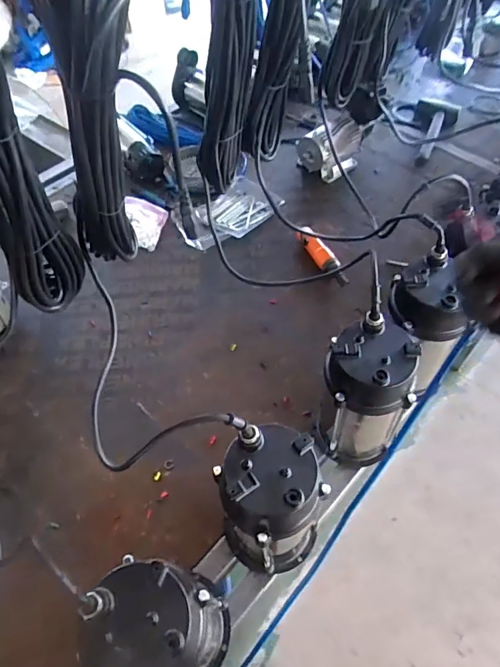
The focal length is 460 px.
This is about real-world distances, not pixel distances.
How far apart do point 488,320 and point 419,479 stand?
1.26 metres

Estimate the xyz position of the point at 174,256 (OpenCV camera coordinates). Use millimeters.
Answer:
(-176, -179, 1072)

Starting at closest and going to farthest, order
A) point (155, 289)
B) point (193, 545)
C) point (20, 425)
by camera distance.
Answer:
point (193, 545)
point (20, 425)
point (155, 289)

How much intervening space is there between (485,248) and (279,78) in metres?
0.37

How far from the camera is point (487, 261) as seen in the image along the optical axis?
0.42 meters

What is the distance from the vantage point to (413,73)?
1507 millimetres

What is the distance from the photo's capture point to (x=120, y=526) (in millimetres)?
737

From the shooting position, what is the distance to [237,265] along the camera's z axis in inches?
41.97

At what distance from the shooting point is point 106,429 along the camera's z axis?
0.85 m

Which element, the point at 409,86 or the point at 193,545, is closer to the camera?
the point at 193,545

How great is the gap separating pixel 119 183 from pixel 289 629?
1282 millimetres

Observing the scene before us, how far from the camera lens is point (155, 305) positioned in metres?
0.97

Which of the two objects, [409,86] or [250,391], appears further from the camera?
[409,86]

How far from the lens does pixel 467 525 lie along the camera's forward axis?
1458 millimetres

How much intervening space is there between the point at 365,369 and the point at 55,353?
0.62m

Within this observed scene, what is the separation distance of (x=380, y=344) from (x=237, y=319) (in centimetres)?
38.0

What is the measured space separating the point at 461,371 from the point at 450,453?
0.39 meters

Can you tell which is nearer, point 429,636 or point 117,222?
point 117,222

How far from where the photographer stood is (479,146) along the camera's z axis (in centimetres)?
131.5

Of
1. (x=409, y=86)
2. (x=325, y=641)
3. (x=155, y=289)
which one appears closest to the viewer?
(x=155, y=289)

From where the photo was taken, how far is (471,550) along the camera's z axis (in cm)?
142.3

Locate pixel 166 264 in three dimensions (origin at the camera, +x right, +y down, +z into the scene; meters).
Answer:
(-0.193, -0.159, 1.065)

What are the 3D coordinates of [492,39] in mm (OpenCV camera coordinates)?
(829, -1004, 1579)
